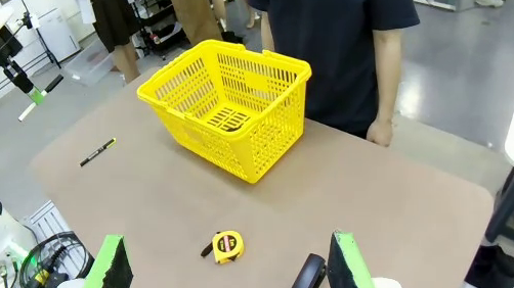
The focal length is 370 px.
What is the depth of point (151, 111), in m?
1.139
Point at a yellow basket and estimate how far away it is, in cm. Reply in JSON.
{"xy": [228, 101], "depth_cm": 103.4}
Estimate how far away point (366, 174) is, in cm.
74.0
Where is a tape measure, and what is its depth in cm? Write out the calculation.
Location: (226, 245)
Edges: (215, 261), (238, 233)
Apparent span = sqrt((238 - 215)**2 + (261 - 233)**2) = 36 px
Physical span ~ 6.9 cm
Depth = focal length * physical span / apparent span = 370 * 6.9 / 36 = 70.9 cm
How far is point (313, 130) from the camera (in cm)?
87.9
